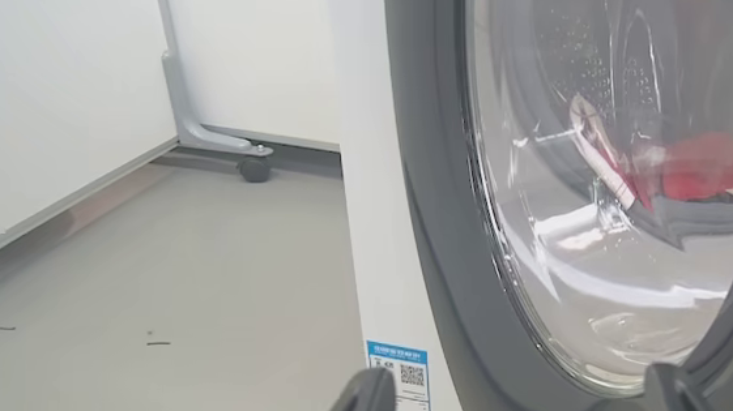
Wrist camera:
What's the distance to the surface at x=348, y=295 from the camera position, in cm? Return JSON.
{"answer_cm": 75.7}
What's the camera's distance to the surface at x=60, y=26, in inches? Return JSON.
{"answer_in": 32.8}
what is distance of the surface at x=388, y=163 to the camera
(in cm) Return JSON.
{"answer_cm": 44.1}
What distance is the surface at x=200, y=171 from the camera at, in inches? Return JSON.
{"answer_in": 40.2}
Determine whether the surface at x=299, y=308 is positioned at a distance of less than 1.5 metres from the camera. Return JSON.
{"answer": true}
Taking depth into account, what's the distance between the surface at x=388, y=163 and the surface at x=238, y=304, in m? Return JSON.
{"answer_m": 0.377}
